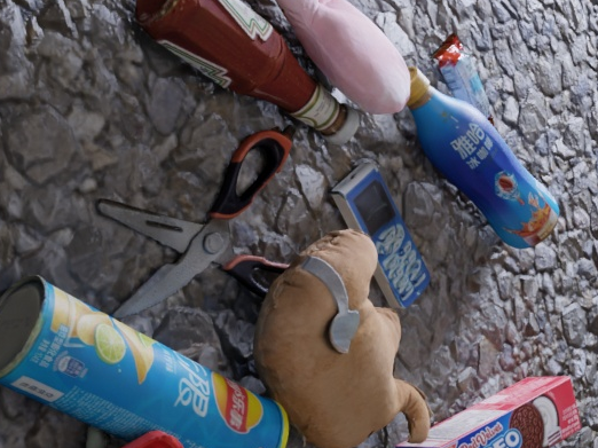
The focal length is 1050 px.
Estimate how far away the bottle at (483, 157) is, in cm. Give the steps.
Opposite edges: (408, 68), (548, 236)
True span ≈ 20.0 cm
Span in pixels = √((548 − 408)² + (236 − 68)²) = 219 px
Distance = focal length × true span ÷ span in pixels = 1050 × 20.0 ÷ 219 = 95.9 cm
